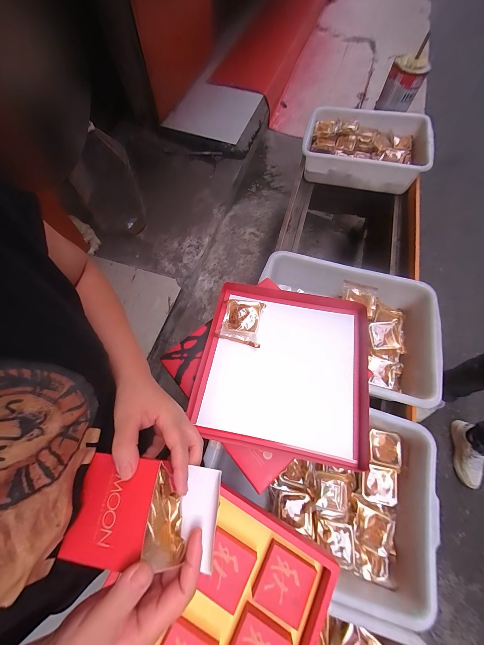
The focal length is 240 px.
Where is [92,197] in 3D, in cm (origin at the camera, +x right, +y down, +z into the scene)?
(-76.3, -63.6, 124.6)

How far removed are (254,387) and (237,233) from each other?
1188 millimetres

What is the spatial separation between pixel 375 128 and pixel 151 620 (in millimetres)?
1635

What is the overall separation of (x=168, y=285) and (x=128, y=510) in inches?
40.54

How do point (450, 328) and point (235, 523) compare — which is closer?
point (235, 523)

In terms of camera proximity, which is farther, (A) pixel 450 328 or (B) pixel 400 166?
(A) pixel 450 328

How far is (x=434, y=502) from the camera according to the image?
0.541 metres

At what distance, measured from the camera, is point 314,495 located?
582mm

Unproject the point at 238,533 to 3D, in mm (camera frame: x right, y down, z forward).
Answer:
(-7, 404, 469)

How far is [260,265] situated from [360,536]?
4.031ft

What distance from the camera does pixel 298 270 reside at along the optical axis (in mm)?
809

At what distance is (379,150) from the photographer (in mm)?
1096

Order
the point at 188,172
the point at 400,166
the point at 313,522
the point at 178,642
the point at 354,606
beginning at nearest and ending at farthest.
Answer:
the point at 178,642 → the point at 354,606 → the point at 313,522 → the point at 400,166 → the point at 188,172

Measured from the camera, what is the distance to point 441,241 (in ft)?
5.356

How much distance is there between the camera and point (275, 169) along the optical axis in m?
1.858

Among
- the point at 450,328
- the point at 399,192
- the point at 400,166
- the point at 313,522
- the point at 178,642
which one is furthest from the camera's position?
the point at 450,328

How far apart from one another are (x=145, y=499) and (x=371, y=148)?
4.821 ft

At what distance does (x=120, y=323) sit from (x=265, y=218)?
59.67 inches

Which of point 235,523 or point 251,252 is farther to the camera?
point 251,252

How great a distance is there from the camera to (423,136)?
1.006 m

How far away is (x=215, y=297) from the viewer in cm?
129.3

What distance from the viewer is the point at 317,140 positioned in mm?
1108

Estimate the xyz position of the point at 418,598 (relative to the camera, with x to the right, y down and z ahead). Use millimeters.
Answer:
(341, 533, 473)
